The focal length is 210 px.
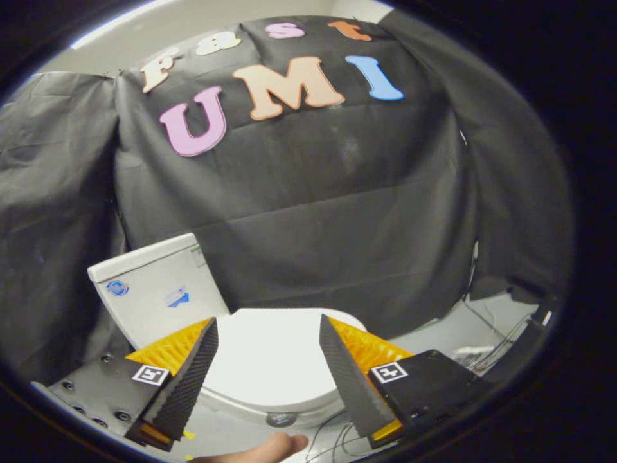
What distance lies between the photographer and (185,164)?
699mm

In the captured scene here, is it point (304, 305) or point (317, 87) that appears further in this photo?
point (304, 305)

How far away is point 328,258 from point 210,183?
551mm

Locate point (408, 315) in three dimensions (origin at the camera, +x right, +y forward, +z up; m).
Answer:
(0.461, 0.793, -0.410)

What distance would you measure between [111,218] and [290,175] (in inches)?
32.54

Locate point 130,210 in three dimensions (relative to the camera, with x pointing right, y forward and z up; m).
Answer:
(-0.793, 0.702, 0.123)

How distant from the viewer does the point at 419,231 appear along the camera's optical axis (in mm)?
770

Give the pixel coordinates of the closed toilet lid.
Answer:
[270, 357]

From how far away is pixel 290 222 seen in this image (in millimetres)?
751

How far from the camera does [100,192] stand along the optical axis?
1.855ft

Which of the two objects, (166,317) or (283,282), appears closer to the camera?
(166,317)

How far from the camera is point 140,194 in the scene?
2.298 ft

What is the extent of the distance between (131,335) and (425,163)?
1.153 meters

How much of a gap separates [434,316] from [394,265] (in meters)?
0.404

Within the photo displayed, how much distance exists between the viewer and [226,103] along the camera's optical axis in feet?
2.028

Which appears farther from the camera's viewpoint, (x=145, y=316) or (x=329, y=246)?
(x=329, y=246)

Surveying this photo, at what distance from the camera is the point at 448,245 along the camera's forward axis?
77.0 centimetres

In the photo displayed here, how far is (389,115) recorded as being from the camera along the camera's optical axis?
2.164 ft
